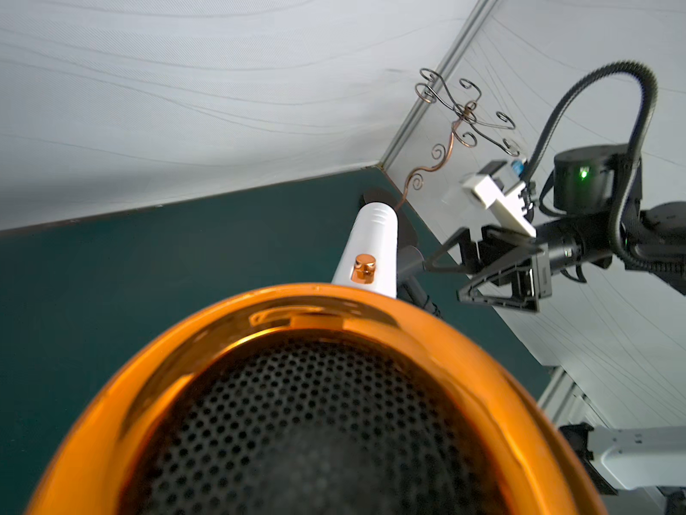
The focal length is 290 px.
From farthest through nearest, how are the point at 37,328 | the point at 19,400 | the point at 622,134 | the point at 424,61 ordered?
1. the point at 424,61
2. the point at 622,134
3. the point at 37,328
4. the point at 19,400

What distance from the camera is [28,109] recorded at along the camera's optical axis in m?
0.313

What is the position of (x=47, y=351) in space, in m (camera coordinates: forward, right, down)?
(0.371, -0.424, 0.127)

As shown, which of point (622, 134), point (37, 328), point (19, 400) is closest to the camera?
point (19, 400)

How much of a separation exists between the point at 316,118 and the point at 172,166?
33.2 centimetres

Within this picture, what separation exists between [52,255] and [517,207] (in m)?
0.680

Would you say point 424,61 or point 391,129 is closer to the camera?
point 424,61

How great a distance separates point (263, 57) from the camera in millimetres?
470

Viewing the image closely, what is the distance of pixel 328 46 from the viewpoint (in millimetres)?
535

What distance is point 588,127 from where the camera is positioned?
2.128 feet

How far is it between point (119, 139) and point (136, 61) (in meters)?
0.119

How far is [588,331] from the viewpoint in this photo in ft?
2.472

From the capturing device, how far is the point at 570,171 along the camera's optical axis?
1.105 feet

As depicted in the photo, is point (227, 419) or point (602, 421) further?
point (602, 421)

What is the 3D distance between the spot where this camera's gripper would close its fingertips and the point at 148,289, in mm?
499

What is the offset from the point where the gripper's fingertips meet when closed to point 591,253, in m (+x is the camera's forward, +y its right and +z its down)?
(0.255, 0.281, -0.052)

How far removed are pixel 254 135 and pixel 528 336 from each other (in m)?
0.834

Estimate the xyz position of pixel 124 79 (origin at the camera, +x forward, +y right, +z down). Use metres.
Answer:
(0.360, -0.303, -0.231)

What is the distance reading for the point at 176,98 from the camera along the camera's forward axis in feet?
1.400

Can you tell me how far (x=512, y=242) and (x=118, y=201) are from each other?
63.6cm

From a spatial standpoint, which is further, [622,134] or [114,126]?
[622,134]

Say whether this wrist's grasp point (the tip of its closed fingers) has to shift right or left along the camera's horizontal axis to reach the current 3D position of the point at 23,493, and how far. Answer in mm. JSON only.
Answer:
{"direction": "left", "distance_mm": 362}

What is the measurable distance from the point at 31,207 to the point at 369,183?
2.537ft

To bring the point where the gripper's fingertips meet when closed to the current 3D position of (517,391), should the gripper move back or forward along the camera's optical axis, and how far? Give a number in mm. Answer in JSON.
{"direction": "back", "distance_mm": 27}

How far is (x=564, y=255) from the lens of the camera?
13.50 inches

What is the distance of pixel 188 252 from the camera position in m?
0.537

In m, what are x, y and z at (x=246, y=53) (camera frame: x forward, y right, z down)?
(0.446, -0.158, -0.311)
